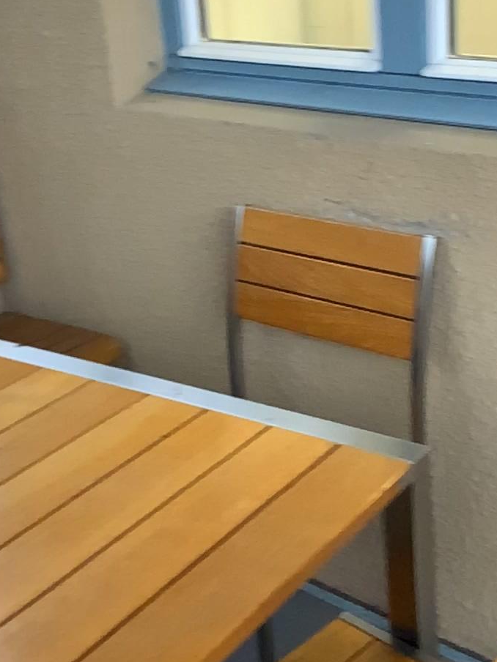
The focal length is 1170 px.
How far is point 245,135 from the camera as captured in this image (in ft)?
7.31

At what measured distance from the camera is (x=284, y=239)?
2121 millimetres

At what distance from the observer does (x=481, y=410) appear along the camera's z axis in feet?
6.70

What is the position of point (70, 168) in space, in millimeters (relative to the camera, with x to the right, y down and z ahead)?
(-402, -365, 2616)

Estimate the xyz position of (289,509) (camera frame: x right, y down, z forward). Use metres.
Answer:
(0.05, 0.21, 1.41)

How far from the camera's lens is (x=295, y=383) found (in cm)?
232

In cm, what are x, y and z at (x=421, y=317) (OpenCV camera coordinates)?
(31, -2, 206)

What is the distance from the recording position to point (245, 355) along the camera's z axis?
2.36 metres

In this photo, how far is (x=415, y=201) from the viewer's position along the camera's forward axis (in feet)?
6.53

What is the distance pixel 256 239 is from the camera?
2166 millimetres

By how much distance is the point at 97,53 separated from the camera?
242 cm

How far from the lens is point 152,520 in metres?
1.42
